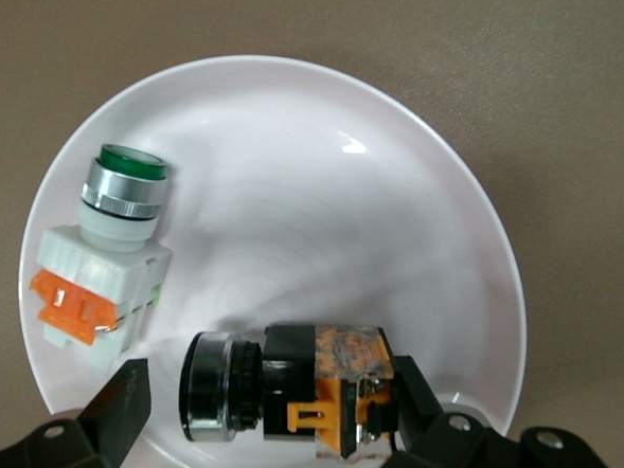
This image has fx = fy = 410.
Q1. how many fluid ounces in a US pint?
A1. 16 fluid ounces

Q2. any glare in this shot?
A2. Yes, there's a small bright reflection on the plate's upper right area.

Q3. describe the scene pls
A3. A white round plate sits on a brownish surface with two push-button style electrical switches on it. One has a green cap and white body, and the other is mostly black with orange parts. Black gripper fingers reach in from the bottom corners.

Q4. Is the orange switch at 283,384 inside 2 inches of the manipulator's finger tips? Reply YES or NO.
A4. YES.

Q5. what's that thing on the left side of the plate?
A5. It looks like a panel push button switch with a green cap, a silver collar and a white body with an orange tab.

